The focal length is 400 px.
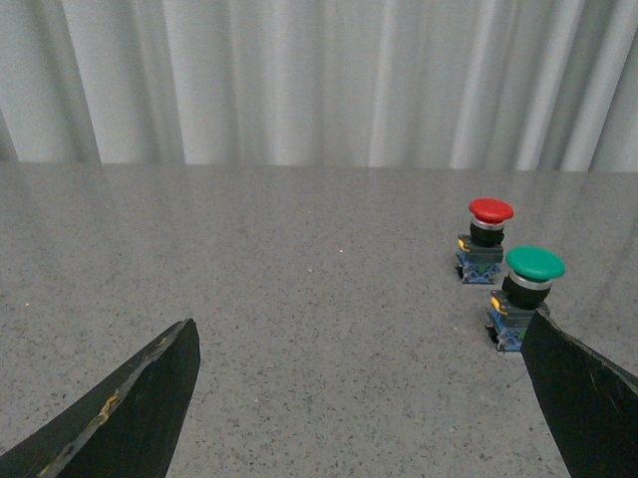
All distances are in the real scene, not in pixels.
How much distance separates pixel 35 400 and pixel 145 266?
16.5 cm

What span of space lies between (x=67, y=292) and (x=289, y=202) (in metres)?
0.28

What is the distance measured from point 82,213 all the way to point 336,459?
45.6 centimetres

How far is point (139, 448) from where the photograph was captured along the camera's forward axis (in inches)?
2.88

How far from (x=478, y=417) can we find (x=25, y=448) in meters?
0.26

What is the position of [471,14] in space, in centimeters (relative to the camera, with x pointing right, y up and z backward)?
(22.3, 33.8, -57.7)

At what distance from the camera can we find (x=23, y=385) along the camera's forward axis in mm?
272

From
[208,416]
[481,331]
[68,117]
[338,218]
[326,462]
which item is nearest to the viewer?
[326,462]

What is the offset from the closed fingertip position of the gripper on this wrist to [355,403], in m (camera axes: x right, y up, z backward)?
(0.014, -0.086, -0.160)

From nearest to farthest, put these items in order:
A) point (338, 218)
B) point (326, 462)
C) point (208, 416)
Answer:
point (326, 462), point (208, 416), point (338, 218)

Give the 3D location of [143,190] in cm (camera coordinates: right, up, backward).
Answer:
(-25.8, 8.0, -58.1)

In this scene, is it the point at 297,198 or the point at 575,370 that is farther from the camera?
the point at 297,198

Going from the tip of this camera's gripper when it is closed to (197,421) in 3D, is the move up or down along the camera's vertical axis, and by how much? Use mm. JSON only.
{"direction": "down", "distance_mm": 93}

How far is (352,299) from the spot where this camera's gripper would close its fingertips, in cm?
26.0

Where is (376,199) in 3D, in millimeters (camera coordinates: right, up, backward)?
(81, 64, -559)

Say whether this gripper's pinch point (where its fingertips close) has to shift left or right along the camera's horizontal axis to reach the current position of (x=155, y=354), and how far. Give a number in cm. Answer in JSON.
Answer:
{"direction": "left", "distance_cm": 4.4}

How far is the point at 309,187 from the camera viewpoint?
0.60m

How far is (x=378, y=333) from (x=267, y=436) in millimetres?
122

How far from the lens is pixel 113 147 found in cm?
67.6

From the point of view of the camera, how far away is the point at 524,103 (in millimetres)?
644

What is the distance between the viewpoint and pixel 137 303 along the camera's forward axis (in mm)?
353

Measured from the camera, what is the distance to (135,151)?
2.263 ft

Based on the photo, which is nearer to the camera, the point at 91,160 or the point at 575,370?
the point at 575,370

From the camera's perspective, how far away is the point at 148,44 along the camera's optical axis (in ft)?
2.03

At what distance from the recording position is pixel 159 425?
0.08 m

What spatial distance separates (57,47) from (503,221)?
2.313 ft

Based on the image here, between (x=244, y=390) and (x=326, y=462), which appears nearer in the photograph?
(x=326, y=462)
